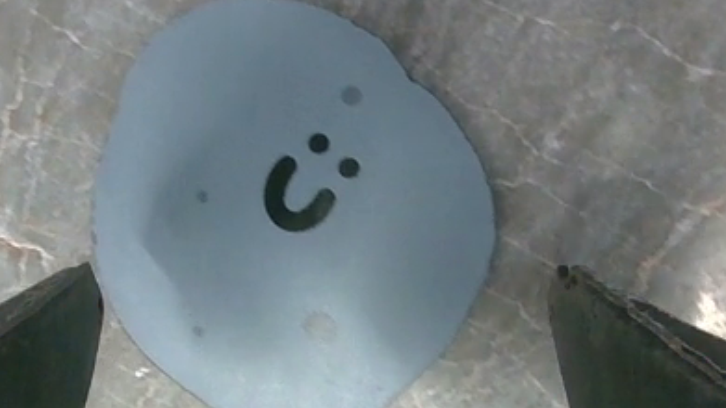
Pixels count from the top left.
Input: Find the depth of the blue-grey coaster located at (x=292, y=199). In centimeters, please.
Output: 16.0 cm
Input: Quick one: is the blue-grey coaster located at (x=292, y=199) under 10 cm wide?
Output: yes
